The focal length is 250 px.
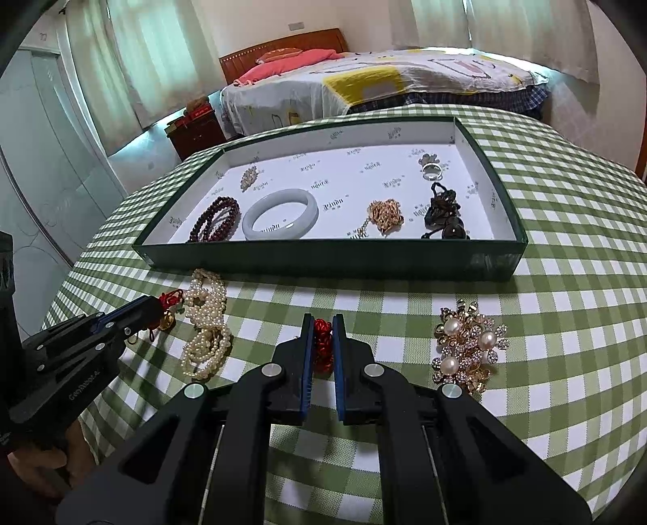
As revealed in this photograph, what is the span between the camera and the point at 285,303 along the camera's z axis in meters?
0.16

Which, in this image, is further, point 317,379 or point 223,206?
point 223,206

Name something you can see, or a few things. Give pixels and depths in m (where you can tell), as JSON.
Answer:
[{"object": "dark bead bracelet", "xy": [216, 220]}, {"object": "pearl brooch", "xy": [469, 347], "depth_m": 0.098}, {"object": "green tray", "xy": [324, 263], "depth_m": 0.151}, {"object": "white bangle", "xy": [281, 214]}]

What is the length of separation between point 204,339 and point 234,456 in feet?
0.39

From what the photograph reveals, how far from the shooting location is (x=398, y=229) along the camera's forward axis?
17.7 cm

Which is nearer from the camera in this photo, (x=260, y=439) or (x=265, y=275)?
(x=260, y=439)

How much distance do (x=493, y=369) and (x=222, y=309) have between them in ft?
0.57

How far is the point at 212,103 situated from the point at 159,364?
98.35 inches

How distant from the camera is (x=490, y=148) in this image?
0.770 feet

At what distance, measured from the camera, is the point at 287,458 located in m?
0.09

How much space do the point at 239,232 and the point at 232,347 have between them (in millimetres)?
115

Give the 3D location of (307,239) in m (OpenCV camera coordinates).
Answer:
(-0.009, -0.012, 0.138)

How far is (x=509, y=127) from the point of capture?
0.26 meters

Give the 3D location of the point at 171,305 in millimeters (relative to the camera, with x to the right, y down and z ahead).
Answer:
(-121, 36, 169)

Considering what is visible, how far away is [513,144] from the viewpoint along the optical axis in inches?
9.12

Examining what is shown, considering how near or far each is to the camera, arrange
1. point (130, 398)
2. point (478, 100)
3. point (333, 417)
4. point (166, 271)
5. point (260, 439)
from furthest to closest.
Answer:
point (478, 100) → point (166, 271) → point (130, 398) → point (333, 417) → point (260, 439)

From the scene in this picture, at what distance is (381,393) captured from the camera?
6.6 cm

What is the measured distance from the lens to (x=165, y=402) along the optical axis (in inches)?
4.88
